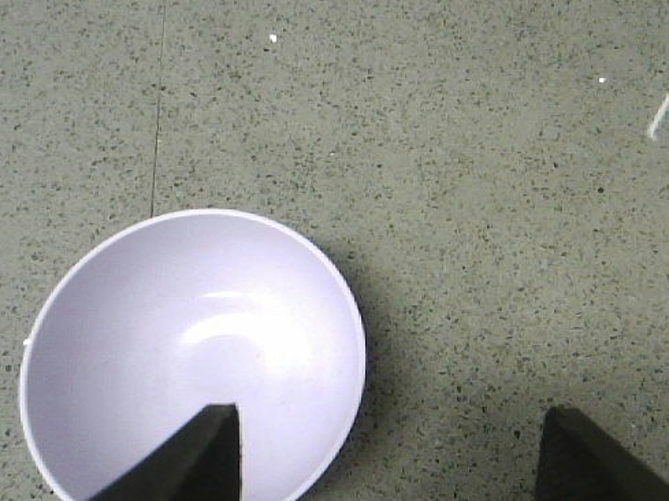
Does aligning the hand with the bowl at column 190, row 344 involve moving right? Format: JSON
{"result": false}

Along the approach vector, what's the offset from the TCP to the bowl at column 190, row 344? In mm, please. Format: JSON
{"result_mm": 183}

